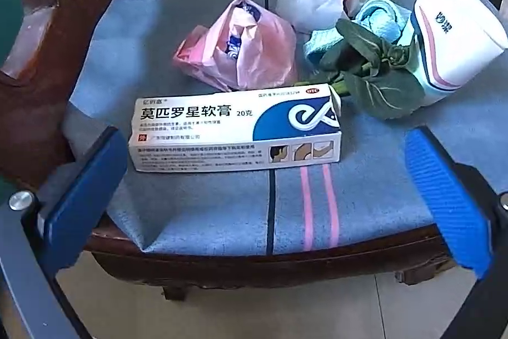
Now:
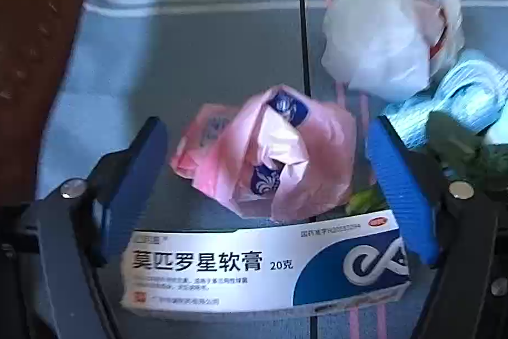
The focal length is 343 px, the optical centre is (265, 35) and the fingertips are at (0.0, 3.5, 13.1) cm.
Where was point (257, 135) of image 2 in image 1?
[228, 23]
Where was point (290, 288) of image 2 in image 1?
[251, 128]
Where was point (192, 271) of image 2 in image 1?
[182, 118]
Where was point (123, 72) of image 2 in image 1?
[140, 26]
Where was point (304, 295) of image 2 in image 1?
[261, 133]
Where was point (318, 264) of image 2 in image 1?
[270, 113]
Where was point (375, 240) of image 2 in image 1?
[312, 102]
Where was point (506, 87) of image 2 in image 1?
[405, 14]
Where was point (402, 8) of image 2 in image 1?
out of view
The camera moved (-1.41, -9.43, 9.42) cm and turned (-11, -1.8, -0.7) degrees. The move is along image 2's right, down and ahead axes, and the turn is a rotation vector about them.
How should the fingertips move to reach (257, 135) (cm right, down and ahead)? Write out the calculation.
Same point in image 1: (228, 23)
Lens distortion: small
With the camera's turn undone = (228, 23) rotated by (11, 1.8, 0.7) degrees = (239, -44)
Disparity in y = -44 − 135 = -179 px
Pixels from centre = -44 − 35 = -79 px
Depth = (focal length × move down − pixels from centre × move ahead) ÷ disparity = (343 × (-9.43) − (-79) × 9.42) ÷ (-179) = (-3234.49 − (-744.18)) ÷ (-179) = -2490.31 ÷ (-179) = 13.9 cm
Right of the camera = (x − centre x) × depth ÷ focal length = (257 − 265) × 13.9 ÷ 343 = -0.3 cm
Down from the camera = (y − centre y) × depth ÷ focal length = (135 − 35) × 13.9 ÷ 343 = 4.1 cm
Offset = (right, down, depth) − fingertips = (-0.3, 4.1, 13.9) − (0.0, 3.5, 13.1) = (-0.3, 0.6, 0.8) cm
Between the fingers? maybe
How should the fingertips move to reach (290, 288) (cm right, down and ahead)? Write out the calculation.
Same point in image 1: (251, 128)
Lens distortion: too large to triangulate
Estimated depth ≈ 12.0 cm
Right of the camera ≈ 1.1 cm
Down from the camera ≈ 11.1 cm
Offset = (right, down, depth) − fingertips = (1.1, 11.1, 12.0) − (0.0, 3.5, 13.1) = (1.1, 7.6, -1.1) cm
Between the fingers? no
